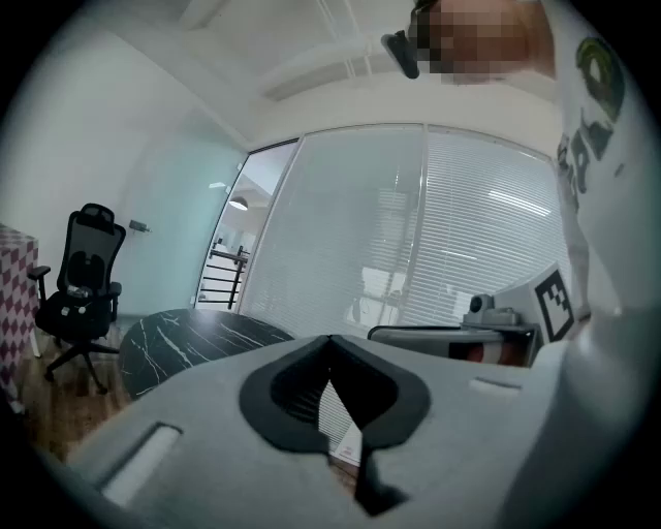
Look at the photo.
**The spot at pixel (414,241) or the spot at pixel (349,225): which one is farther away from the camera?**
The spot at pixel (349,225)

**What depth does the camera see the spot at pixel (208,263) at (centimetres)?**
Approx. 190.1 cm

**Of the spot at pixel (307,262) and the spot at pixel (388,222), which sits deeper in the scene?**
The spot at pixel (307,262)

**I want to know how far the spot at pixel (325,208) is from the camera. Answer in centimetres.**
Approx. 104.4 cm

**I want to know how far the spot at pixel (467,308) is from the camera. Answer in centimetres.**
Approx. 61.4 cm

